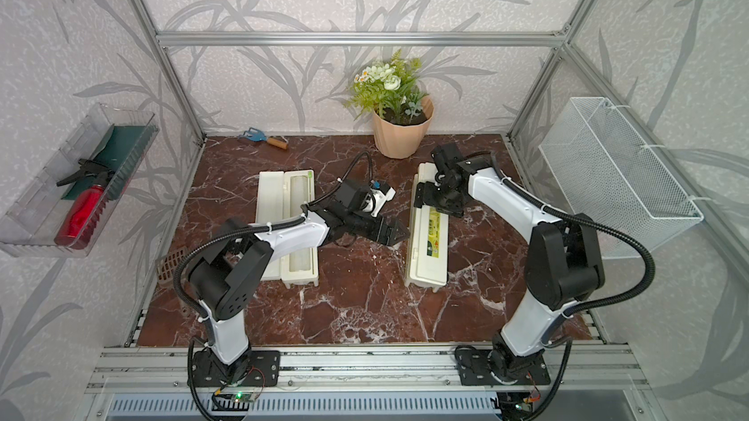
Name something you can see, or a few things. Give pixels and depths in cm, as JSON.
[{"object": "blue garden trowel", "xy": [251, 134], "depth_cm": 124.4}, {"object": "potted green plant", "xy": [389, 89], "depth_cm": 94.1}, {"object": "white wire basket", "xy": [623, 194], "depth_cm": 64.5}]
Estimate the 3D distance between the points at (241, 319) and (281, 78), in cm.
75.3
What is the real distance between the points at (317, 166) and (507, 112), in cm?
71.7
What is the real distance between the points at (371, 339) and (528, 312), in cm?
37.5
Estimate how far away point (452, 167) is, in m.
0.701
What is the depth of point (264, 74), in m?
1.073
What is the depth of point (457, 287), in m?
0.872
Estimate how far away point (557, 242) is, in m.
0.477
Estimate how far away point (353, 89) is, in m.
1.010
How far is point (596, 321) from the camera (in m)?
0.863
